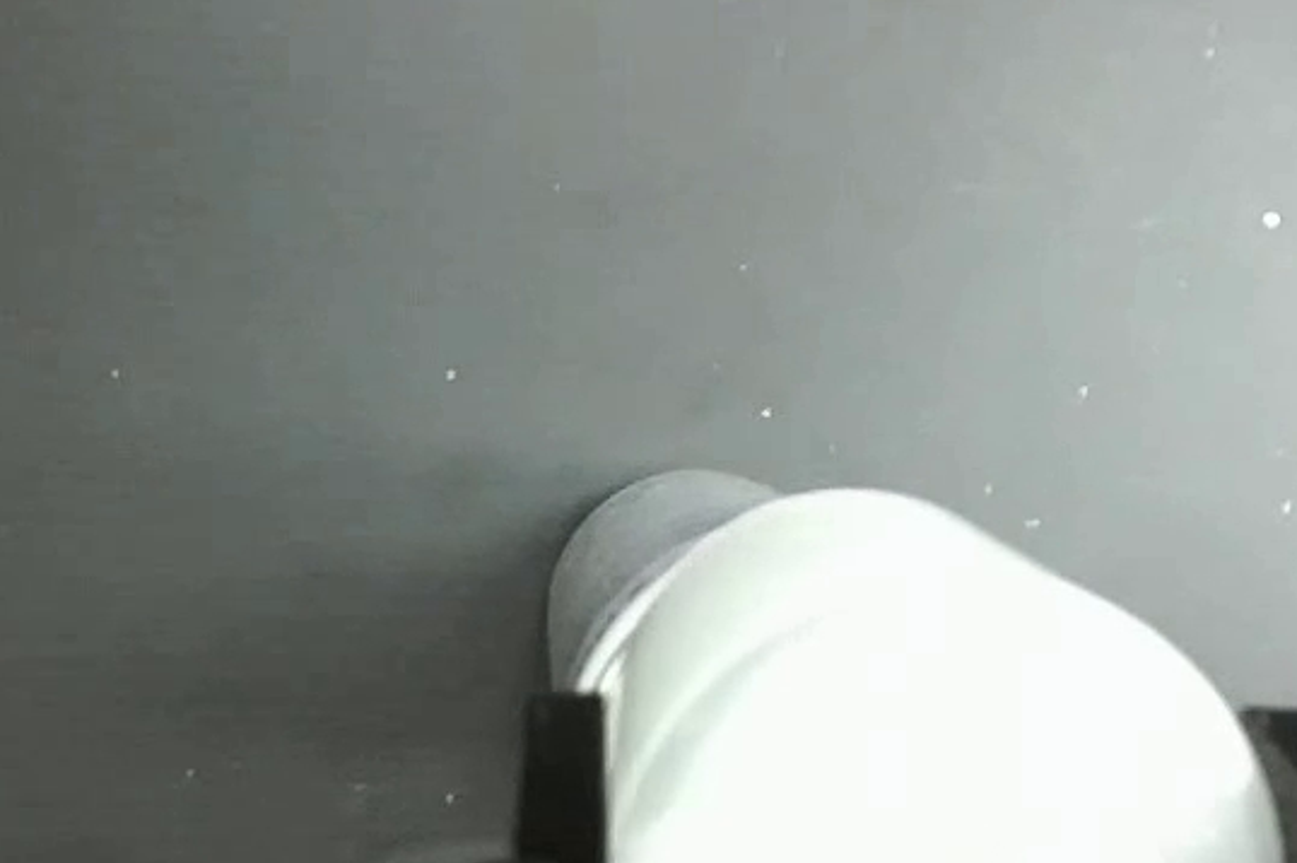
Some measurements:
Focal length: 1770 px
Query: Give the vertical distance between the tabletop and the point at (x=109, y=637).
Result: 0.0 inches
